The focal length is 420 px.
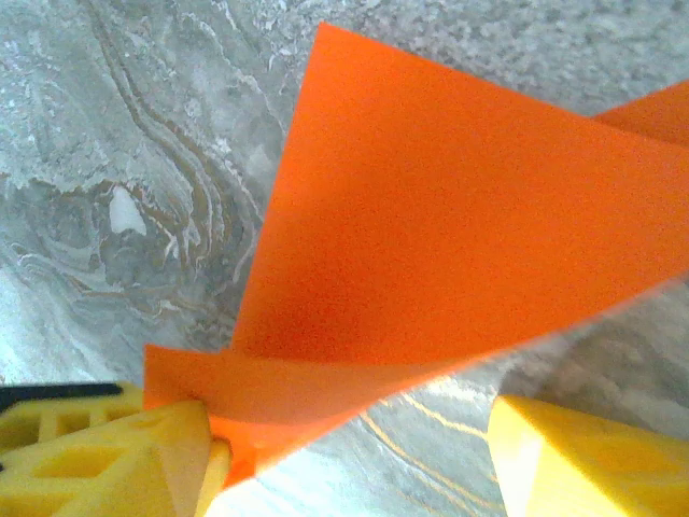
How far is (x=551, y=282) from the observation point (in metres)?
0.081

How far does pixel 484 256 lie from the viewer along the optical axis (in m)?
0.086

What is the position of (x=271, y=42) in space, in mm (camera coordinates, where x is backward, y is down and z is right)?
(-105, -54, -19)

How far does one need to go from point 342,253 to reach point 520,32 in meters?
0.058

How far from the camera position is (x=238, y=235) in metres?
0.126

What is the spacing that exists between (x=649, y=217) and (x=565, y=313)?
0.023 metres

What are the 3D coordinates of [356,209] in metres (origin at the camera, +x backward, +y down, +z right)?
(-0.098, -0.012, 0.003)

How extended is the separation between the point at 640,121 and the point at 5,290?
281mm

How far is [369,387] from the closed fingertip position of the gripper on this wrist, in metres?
0.012

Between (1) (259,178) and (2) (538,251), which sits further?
(1) (259,178)

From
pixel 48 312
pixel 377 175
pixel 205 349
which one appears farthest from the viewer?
pixel 48 312

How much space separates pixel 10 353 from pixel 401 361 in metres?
0.251

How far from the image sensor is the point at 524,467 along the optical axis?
7.7cm

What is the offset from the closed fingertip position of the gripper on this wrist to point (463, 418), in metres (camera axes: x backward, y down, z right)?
(-0.007, 0.003, 0.027)

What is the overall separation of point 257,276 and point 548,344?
7.7cm

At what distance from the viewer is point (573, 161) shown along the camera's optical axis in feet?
0.243

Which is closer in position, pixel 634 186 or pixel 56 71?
pixel 634 186

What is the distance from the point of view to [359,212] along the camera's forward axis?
0.098 m

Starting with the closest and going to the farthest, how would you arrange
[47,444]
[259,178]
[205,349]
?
[47,444] < [259,178] < [205,349]

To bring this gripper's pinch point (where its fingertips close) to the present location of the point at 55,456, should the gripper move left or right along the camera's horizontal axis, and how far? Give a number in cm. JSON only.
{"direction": "left", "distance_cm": 4.8}

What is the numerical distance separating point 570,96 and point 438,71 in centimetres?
2.5

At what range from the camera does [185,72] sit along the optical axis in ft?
0.402

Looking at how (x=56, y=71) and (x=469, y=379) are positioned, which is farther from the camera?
(x=56, y=71)

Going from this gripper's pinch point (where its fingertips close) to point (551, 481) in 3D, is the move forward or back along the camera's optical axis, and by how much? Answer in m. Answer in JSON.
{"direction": "back", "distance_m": 0.026}

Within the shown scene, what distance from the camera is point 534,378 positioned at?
0.090 metres

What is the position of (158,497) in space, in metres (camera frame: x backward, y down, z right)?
(-0.070, 0.040, -0.032)

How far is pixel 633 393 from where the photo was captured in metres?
0.081
